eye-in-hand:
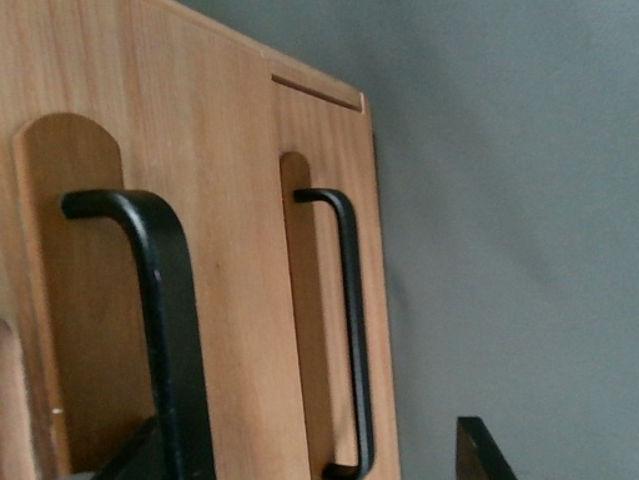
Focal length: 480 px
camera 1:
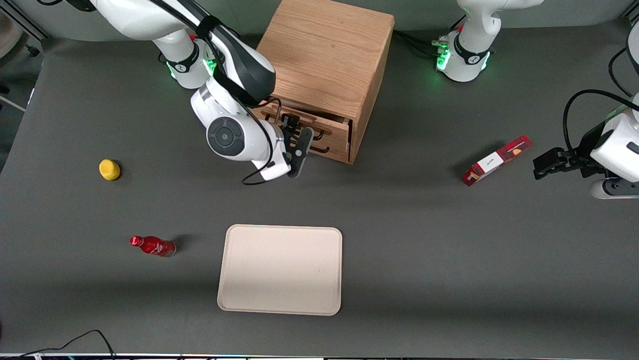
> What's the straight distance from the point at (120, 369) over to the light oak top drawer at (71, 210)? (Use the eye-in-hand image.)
around 5.0 cm
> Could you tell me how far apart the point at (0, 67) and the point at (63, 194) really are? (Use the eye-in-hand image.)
around 3.6 cm
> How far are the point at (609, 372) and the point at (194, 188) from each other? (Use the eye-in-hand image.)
around 28.9 cm
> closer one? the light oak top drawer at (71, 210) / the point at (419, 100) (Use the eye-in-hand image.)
the light oak top drawer at (71, 210)
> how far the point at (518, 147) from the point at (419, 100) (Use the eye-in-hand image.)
around 8.0 cm
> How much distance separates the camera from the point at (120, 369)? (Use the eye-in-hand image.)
around 14.7 cm
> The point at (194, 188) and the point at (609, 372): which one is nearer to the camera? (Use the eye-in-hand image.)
the point at (194, 188)
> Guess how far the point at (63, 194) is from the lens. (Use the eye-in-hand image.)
around 14.0 cm
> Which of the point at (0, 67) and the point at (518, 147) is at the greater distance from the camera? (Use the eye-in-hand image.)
the point at (518, 147)
